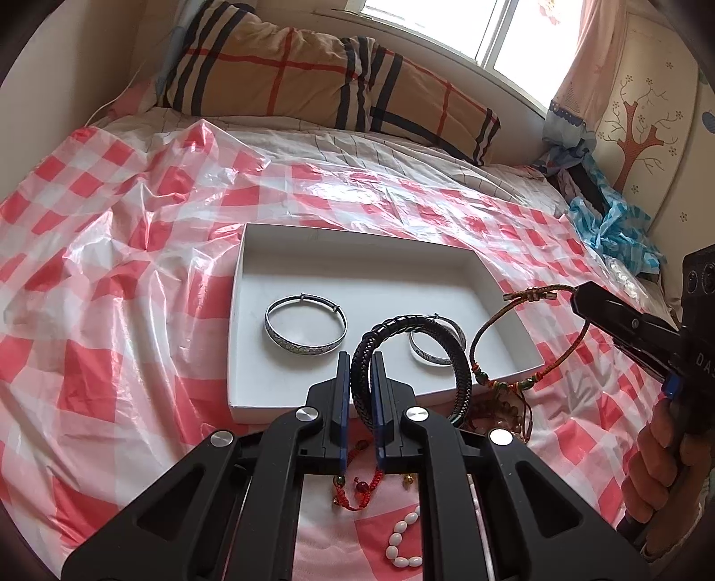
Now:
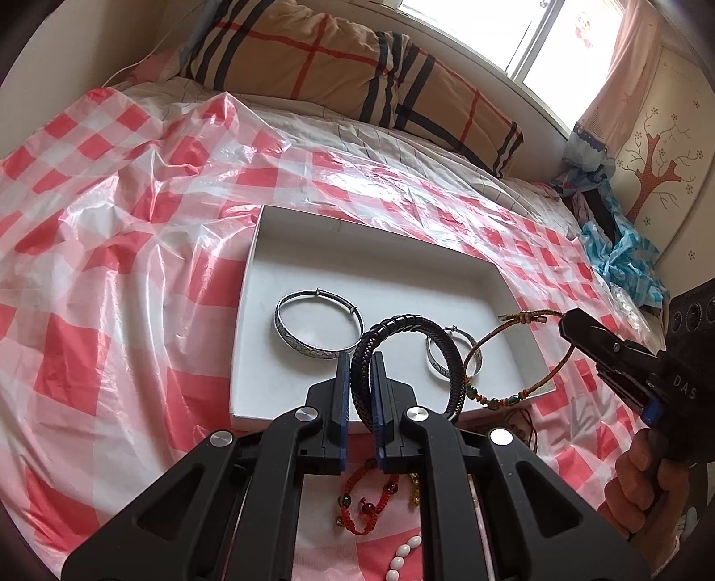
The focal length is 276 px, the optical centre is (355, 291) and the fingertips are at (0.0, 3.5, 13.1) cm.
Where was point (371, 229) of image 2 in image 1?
[350, 233]
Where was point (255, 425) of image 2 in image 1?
[253, 416]
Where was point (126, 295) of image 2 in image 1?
[133, 317]
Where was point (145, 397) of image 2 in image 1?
[157, 403]
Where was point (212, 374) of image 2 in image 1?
[214, 378]
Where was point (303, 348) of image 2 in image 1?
[292, 347]
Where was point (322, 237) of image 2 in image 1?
[304, 246]
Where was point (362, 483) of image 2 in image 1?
[355, 464]
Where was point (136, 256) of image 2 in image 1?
[138, 283]
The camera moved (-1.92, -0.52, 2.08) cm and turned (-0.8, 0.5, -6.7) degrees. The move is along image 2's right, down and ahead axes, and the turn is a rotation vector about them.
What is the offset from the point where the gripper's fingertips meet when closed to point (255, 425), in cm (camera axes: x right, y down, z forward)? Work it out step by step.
In image 1: (253, 416)
Lens distortion: too large to triangulate
Depth ≈ 12.6 cm
Right of the camera ≈ -5.2 cm
Down from the camera ≈ 7.1 cm
Offset = (right, down, depth) − fingertips = (-5.2, 7.1, 12.6) − (0.0, 3.5, 13.1) = (-5.2, 3.6, -0.5) cm
Would the fingertips close on that exact spot? no
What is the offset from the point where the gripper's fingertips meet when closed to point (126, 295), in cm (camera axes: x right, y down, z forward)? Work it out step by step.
In image 1: (133, 317)
Lens distortion: too large to triangulate
Depth ≈ 14.5 cm
Right of the camera ≈ -16.2 cm
Down from the camera ≈ 0.3 cm
Offset = (right, down, depth) − fingertips = (-16.2, 0.3, 14.5) − (0.0, 3.5, 13.1) = (-16.2, -3.2, 1.4) cm
Would the fingertips close on that exact spot? no
